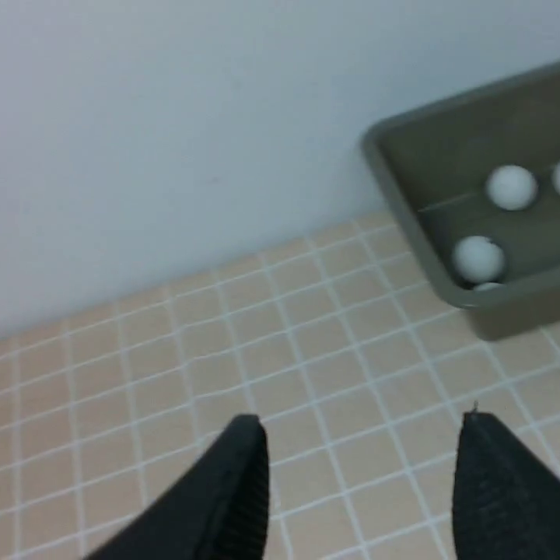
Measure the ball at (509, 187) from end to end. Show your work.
Physical size ≈ 4.4 cm
Edges: (486, 187), (537, 187)
Size in the image = 537 - 486 = 51 px
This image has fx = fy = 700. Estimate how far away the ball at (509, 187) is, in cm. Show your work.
Distance = focal length * physical size / size in the image = 700 * 4.4 / 51 = 60.4 cm
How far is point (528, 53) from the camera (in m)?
0.62
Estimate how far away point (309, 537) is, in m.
0.48
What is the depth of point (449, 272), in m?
0.60
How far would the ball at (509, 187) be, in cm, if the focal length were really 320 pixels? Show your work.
Distance = focal length * physical size / size in the image = 320 * 4.4 / 51 = 27.6 cm
